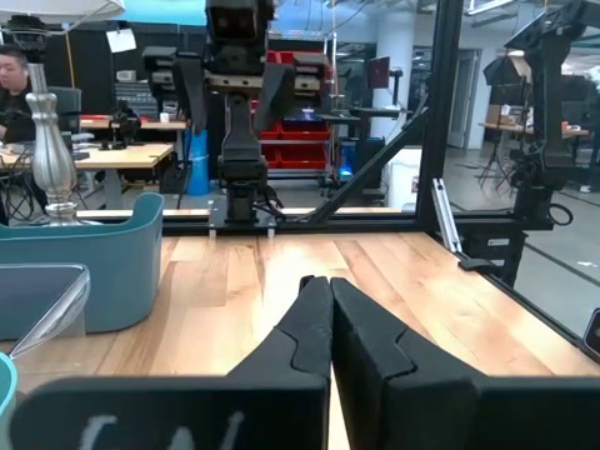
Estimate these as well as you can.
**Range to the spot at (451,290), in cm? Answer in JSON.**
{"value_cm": 56.3}

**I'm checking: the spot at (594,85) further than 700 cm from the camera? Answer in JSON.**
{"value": false}

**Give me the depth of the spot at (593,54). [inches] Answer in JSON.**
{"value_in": 181.0}

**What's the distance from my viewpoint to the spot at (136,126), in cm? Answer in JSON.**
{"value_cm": 250.7}

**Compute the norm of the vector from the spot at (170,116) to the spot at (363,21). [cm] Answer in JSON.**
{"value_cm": 233.5}

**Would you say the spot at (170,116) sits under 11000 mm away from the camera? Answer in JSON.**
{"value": true}

